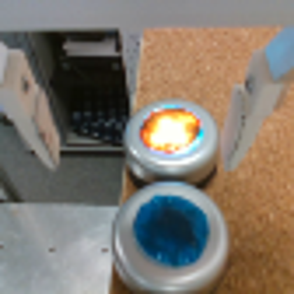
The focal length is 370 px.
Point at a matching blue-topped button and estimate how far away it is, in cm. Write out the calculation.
Pixel: (173, 232)
Edge pixels: (134, 231), (208, 231)
Size in the image = 208 - 134 = 74 px
Physical size ~ 4.1 cm
Distance from the camera = focal length * physical size / size in the image = 370 * 4.1 / 74 = 20.5 cm
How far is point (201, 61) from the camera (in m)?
0.364
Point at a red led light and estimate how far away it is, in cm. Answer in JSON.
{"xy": [176, 134], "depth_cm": 25.5}
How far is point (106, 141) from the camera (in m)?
1.690
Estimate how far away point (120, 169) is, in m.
1.731
